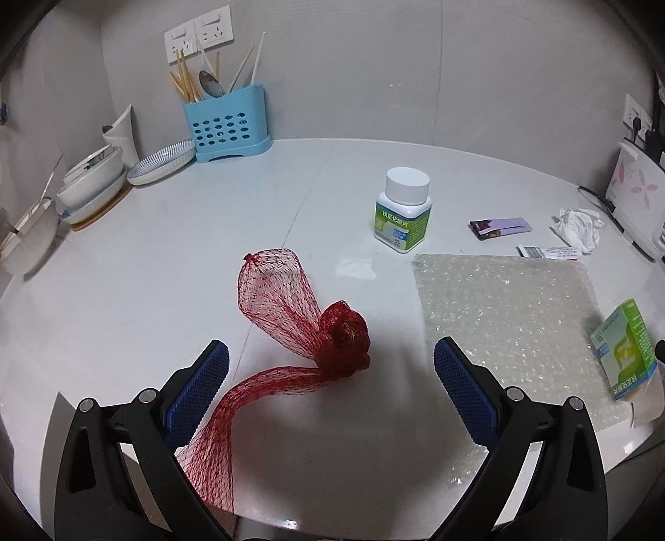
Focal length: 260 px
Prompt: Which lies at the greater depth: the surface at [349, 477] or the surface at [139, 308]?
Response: The more distant is the surface at [139, 308].

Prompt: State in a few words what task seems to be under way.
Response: Picking up a red mesh net

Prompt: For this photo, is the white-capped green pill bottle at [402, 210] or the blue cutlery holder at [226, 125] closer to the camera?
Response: The white-capped green pill bottle, I think.

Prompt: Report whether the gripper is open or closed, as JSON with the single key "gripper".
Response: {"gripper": "open"}

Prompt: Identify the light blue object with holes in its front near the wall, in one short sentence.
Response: It is a holder for chopsticks and other utensils.

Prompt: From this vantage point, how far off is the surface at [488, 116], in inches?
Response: Roughly 13.9 inches from the viewpoint.

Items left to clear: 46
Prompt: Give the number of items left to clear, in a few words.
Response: 46 items

